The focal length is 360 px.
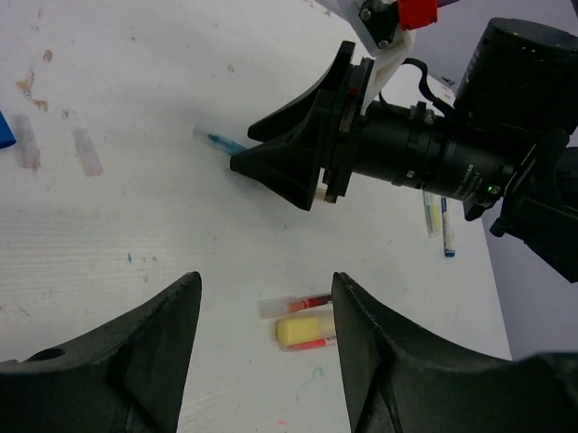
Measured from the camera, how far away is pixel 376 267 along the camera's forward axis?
18.35 inches

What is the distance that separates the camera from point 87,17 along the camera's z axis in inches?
10.91

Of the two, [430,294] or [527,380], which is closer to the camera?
[527,380]

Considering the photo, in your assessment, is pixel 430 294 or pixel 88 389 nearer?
pixel 88 389

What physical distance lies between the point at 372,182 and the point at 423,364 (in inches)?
18.00

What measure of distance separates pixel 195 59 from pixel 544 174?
11.74 inches

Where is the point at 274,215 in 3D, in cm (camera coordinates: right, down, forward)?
(-1.5, -0.1, 36.5)

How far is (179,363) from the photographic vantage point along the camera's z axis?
11.1 cm

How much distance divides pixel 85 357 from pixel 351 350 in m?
0.072

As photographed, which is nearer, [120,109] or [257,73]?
[120,109]

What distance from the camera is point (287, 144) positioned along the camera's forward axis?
273mm

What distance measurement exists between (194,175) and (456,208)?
549 mm

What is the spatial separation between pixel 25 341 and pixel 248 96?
0.281m

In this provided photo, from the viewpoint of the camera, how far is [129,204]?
26.9 cm

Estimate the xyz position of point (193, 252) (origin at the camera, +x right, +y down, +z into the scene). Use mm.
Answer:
(-78, 29, 296)

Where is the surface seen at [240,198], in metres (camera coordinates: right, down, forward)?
(-0.045, -0.017, 0.340)

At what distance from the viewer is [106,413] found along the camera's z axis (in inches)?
2.60

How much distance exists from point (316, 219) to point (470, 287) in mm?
409

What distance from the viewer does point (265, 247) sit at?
34.8 cm

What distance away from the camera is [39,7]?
255mm

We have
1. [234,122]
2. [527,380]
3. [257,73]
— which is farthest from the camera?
[257,73]

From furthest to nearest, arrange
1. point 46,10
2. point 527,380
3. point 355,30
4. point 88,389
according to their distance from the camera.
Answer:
point 46,10
point 355,30
point 88,389
point 527,380

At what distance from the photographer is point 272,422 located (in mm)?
311
